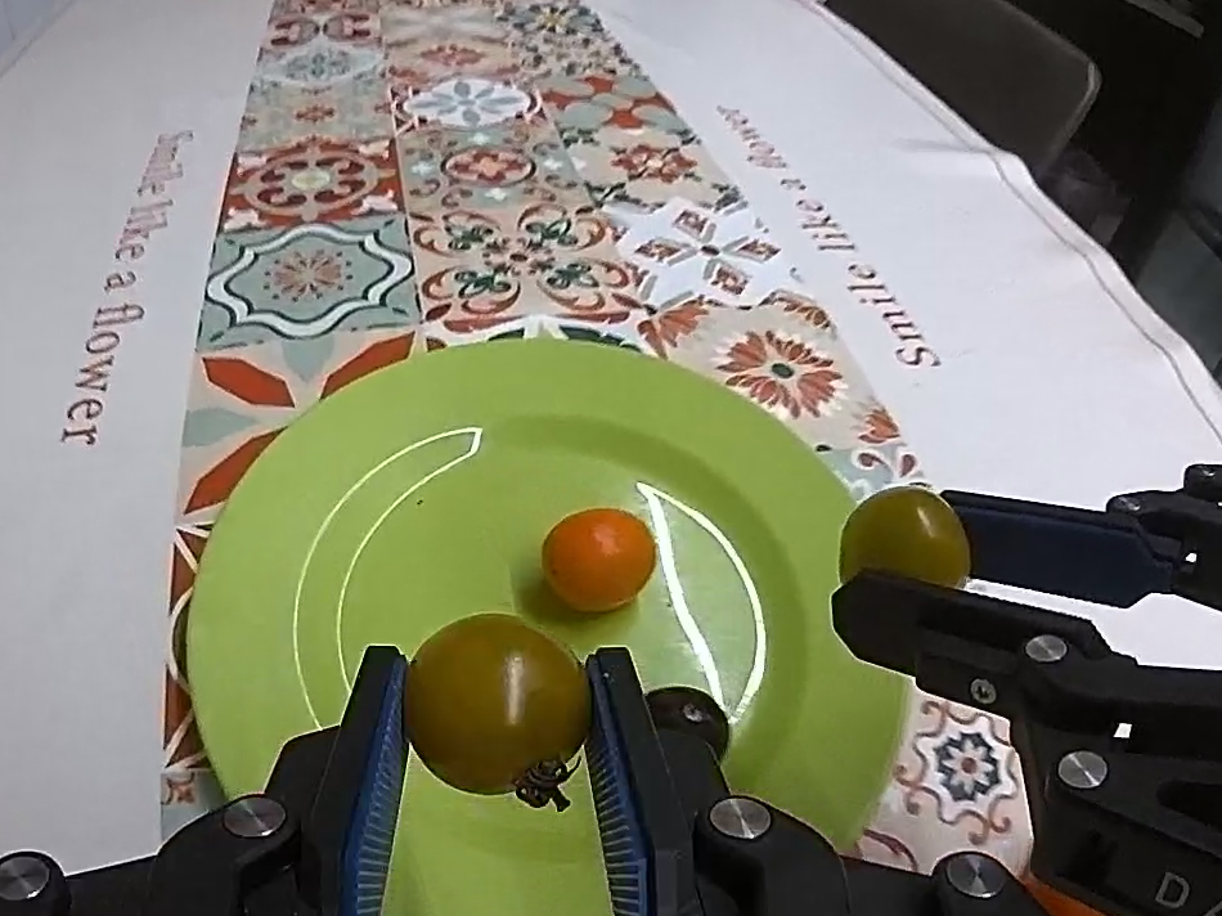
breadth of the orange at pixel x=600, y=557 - 3.5 cm.
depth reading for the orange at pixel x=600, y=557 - 22.8 cm.
